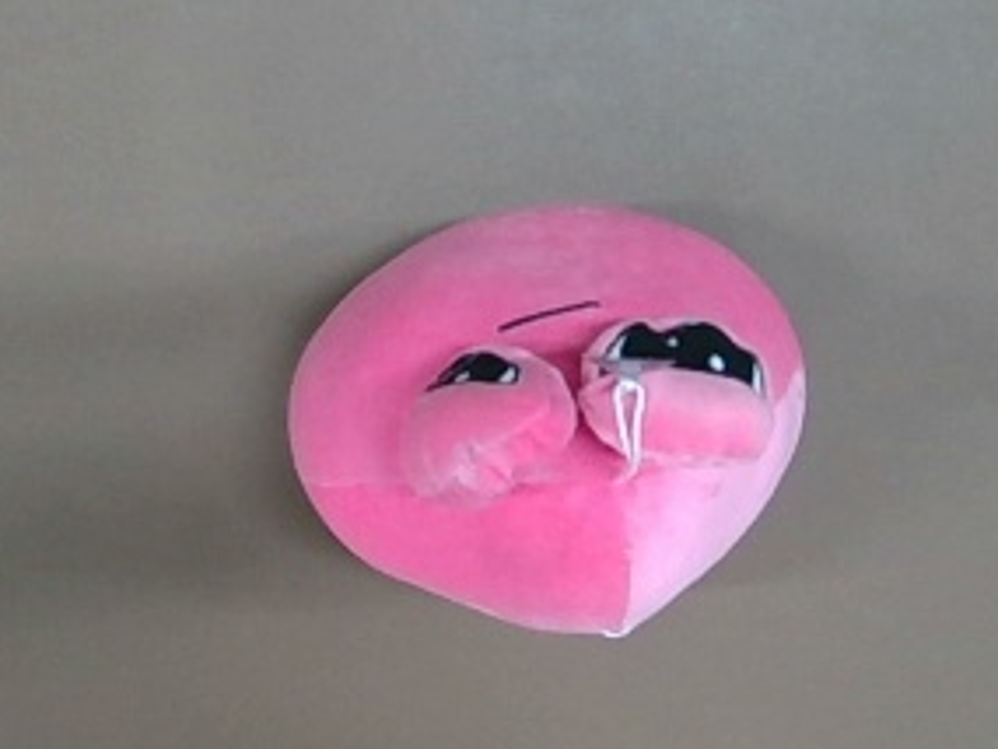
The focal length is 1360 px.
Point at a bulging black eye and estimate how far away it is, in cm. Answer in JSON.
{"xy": [695, 348], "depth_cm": 39.8}
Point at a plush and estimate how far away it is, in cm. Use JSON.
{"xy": [548, 411], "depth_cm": 38.1}
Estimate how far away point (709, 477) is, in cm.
40.7
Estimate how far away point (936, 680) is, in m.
0.586
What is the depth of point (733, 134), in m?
0.547
